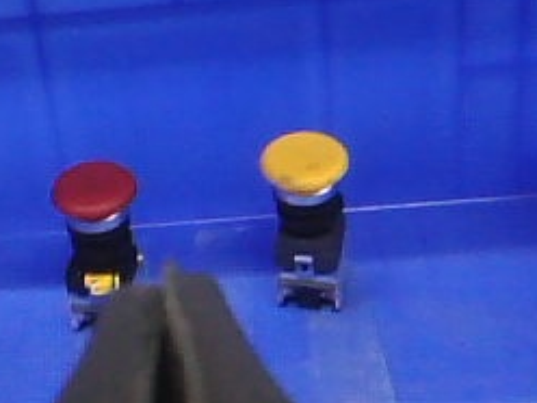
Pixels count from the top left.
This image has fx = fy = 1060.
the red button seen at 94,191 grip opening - 3.8cm
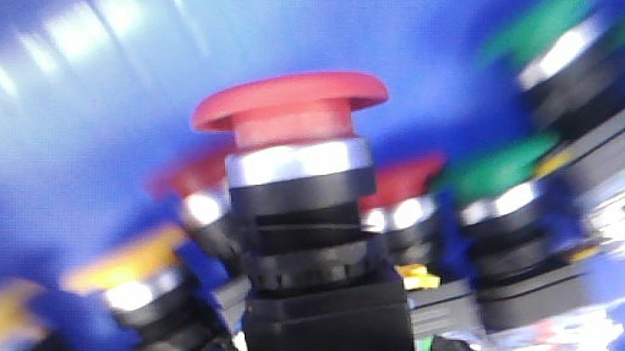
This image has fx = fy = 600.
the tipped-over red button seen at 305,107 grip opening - 1.1cm
